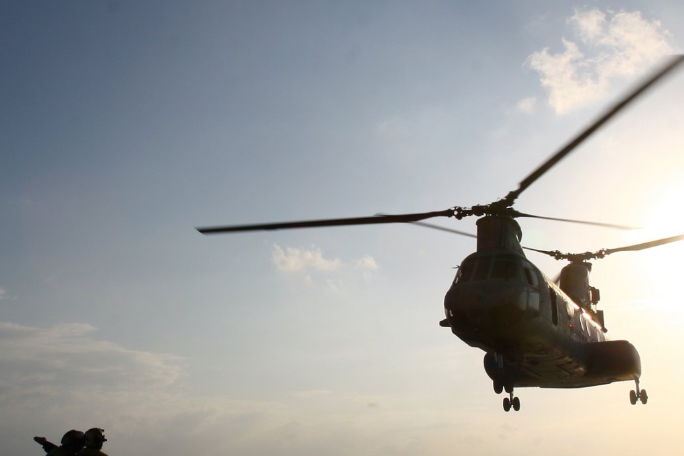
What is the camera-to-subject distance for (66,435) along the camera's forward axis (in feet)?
38.3

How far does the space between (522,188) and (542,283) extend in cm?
320

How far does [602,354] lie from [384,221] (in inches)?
438

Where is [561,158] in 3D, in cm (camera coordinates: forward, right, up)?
(1550, 442, 140)

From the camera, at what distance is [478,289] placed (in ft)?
59.4

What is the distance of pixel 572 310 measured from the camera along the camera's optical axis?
75.8ft

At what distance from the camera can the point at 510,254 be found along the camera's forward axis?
62.2 ft

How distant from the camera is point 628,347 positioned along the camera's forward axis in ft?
84.3

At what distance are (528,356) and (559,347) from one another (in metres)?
1.06

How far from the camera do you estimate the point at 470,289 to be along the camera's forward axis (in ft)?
59.7

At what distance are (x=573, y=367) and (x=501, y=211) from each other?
22.4 ft

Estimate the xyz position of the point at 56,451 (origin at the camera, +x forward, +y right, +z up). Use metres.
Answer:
(11.41, -4.39, -3.44)

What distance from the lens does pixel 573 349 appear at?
22685mm

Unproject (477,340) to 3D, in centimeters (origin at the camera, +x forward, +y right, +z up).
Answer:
(1869, 331, -279)

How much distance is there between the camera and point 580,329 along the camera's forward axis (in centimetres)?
2376

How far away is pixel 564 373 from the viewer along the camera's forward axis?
2377 centimetres
